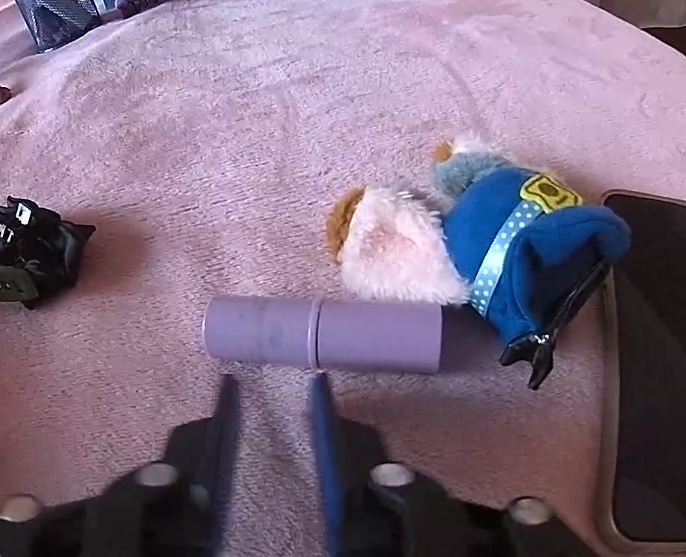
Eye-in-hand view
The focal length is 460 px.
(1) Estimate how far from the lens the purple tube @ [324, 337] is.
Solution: ~131 mm
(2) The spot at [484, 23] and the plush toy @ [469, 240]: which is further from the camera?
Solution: The spot at [484, 23]
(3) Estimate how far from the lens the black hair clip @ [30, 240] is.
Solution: ~163 mm
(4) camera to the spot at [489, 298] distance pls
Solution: ~128 mm
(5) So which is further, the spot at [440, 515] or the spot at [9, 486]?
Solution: The spot at [9, 486]
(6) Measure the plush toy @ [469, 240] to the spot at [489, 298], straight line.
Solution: ~18 mm
